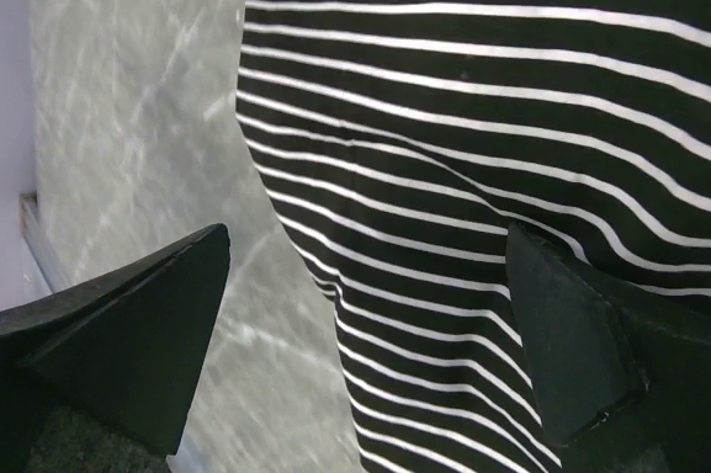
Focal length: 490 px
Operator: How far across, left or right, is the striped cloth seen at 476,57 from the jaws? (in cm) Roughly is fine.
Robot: right: 3cm
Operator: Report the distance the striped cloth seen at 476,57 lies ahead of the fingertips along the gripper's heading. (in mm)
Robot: 34mm
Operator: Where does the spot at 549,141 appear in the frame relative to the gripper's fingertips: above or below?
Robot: above
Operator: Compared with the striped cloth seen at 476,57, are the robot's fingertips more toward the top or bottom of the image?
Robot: bottom
